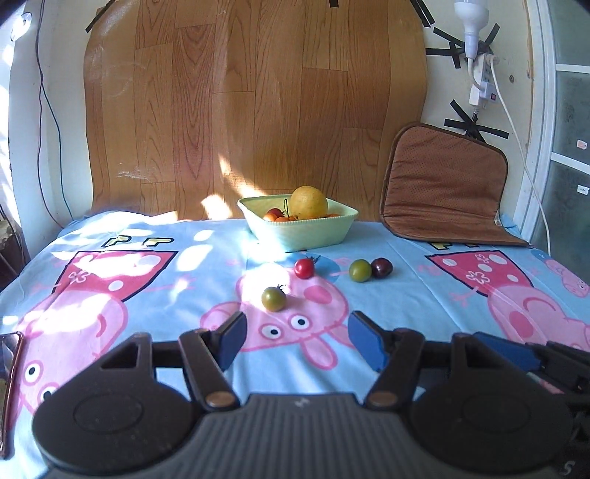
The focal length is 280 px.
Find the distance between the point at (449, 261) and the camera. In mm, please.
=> I'd say 414 millimeters.
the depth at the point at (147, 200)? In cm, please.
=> I'd estimate 54.9 centimeters.
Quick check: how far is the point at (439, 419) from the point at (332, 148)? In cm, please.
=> I get 56.0 centimeters.
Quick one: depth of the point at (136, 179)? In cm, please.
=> 52.9 centimeters.
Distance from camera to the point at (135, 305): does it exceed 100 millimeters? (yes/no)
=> Yes
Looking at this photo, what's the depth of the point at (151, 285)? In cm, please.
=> Somewhere near 31.1 centimeters.
